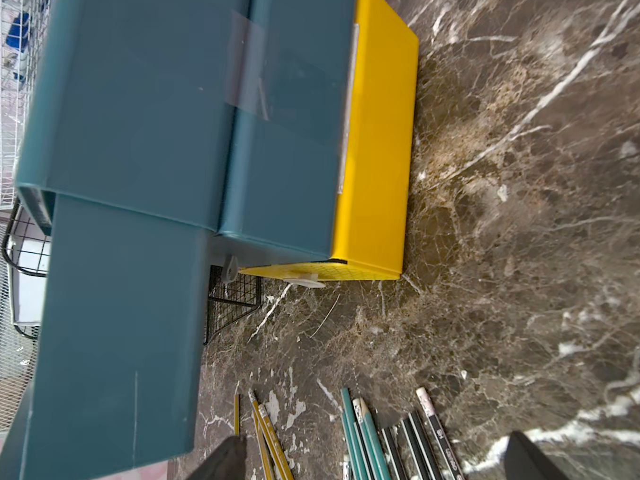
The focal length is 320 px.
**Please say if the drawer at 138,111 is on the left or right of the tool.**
left

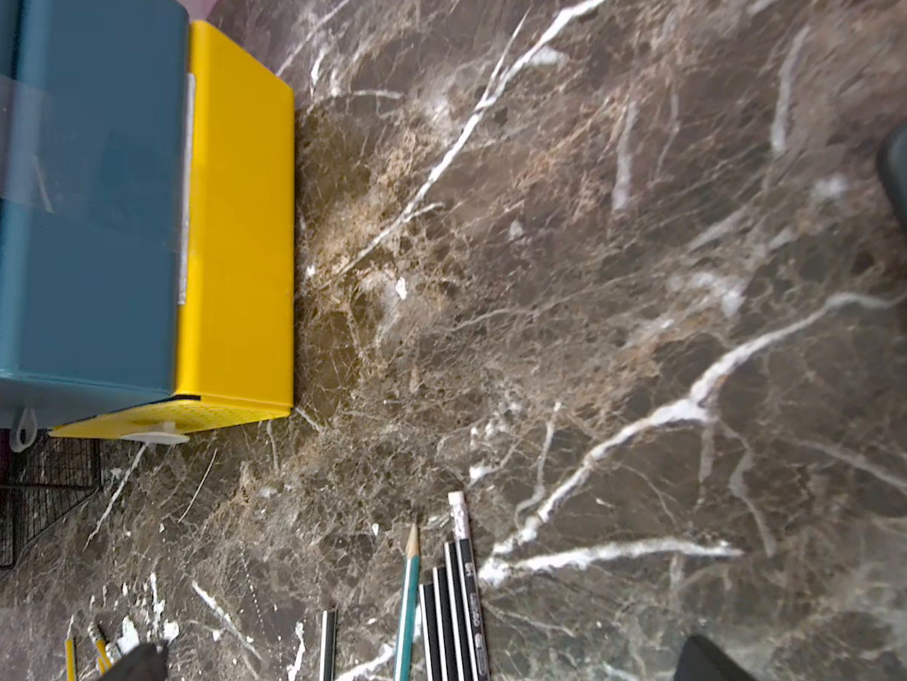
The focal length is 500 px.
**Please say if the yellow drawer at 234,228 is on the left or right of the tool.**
left

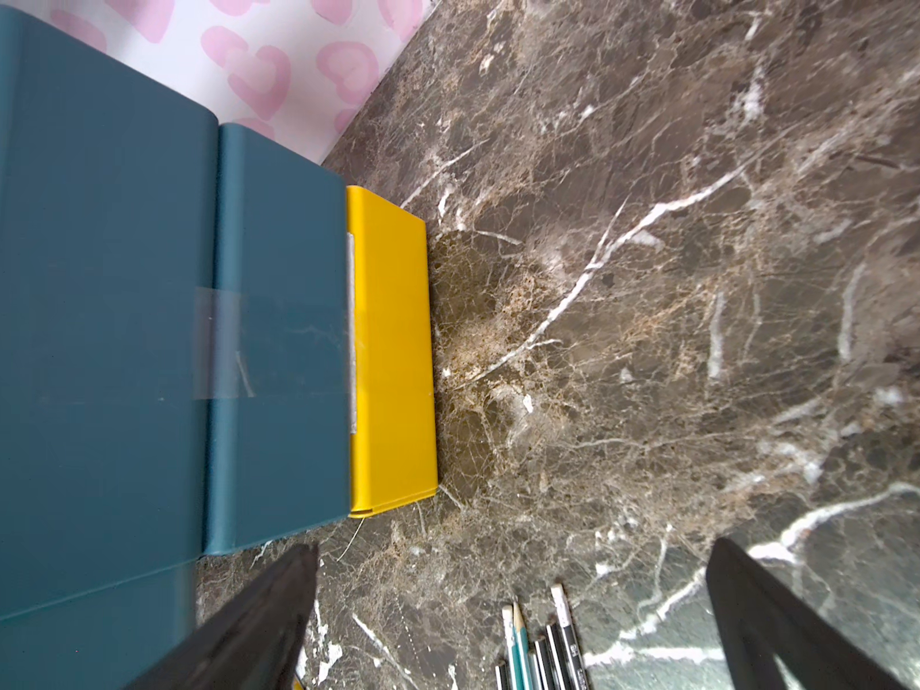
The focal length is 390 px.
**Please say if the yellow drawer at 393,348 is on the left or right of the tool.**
left

